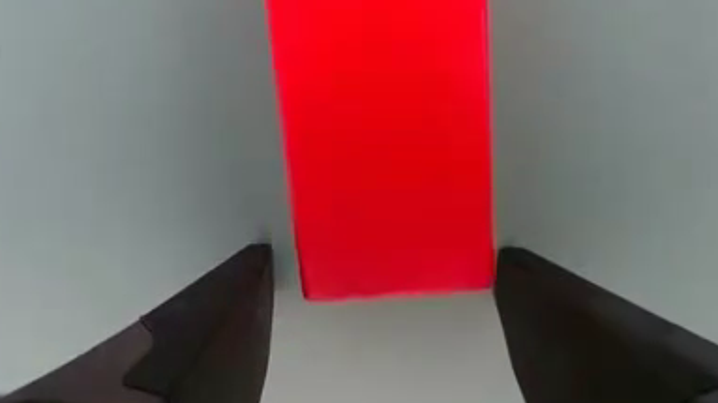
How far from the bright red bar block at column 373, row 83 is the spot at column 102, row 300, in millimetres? 62 millimetres
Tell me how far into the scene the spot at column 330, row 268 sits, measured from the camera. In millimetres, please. 89 millimetres
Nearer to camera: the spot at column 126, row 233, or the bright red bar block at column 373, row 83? the bright red bar block at column 373, row 83
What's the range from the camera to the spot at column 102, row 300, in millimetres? 104 millimetres
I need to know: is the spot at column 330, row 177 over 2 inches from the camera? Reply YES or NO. YES
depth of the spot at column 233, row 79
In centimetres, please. 9.2 centimetres
